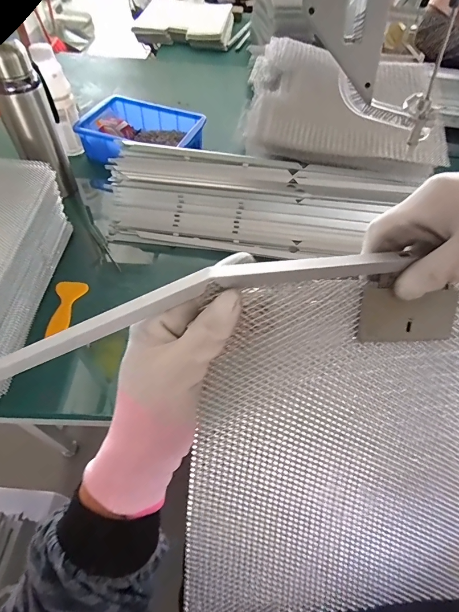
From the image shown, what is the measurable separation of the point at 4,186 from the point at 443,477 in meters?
0.652

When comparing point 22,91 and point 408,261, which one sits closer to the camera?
point 408,261

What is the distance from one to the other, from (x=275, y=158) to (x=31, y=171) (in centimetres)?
40.7

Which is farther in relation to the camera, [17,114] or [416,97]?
[17,114]

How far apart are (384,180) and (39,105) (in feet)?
2.009

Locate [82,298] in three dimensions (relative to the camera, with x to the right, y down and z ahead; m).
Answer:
(-0.232, -0.012, 0.527)

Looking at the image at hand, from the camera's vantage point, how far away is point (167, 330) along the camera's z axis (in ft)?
0.701

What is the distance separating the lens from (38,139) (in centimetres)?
58.1

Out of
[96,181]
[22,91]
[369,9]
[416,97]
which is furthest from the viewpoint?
[96,181]

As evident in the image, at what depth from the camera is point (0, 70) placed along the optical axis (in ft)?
1.633

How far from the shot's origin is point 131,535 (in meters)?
0.242

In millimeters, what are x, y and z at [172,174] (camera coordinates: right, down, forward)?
(-102, -237, 600)

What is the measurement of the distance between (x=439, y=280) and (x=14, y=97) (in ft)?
2.125

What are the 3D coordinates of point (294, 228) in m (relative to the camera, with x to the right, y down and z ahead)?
(0.119, -0.141, 0.607)

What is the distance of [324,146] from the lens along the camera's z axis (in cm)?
58.1

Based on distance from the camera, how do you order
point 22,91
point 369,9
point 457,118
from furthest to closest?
point 457,118 → point 22,91 → point 369,9

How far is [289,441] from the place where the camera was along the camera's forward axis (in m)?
0.339

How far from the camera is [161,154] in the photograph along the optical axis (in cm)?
61.9

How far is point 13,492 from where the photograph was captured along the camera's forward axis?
77.0cm

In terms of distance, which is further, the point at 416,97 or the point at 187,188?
the point at 187,188

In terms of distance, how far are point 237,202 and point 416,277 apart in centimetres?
42.9

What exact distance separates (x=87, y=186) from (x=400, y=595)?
3.019 ft

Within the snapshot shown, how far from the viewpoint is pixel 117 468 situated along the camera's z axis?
198 mm
